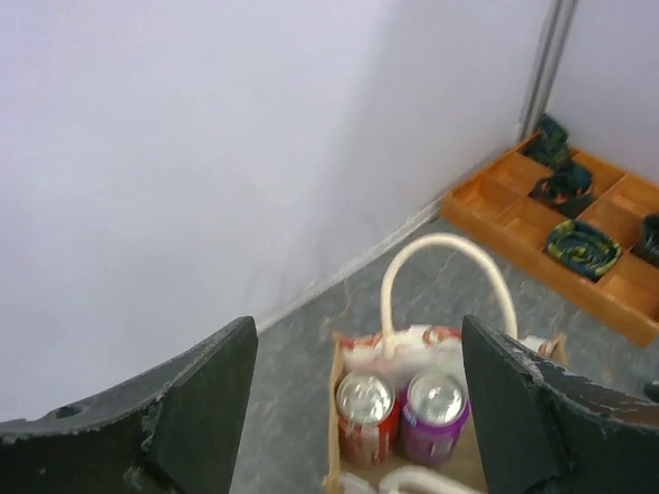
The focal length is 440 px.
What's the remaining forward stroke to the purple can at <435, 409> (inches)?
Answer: 3 in ahead.
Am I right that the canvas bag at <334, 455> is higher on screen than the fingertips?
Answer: No.
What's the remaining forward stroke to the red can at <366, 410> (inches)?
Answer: 3 in ahead.
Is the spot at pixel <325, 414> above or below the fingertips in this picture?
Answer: In the picture, the spot at pixel <325, 414> is below the fingertips.
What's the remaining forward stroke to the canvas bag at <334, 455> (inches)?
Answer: 1 in ahead.
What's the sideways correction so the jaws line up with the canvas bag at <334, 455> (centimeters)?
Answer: It's 2 cm left.
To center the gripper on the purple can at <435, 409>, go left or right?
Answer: For the purple can at <435, 409>, it's right.
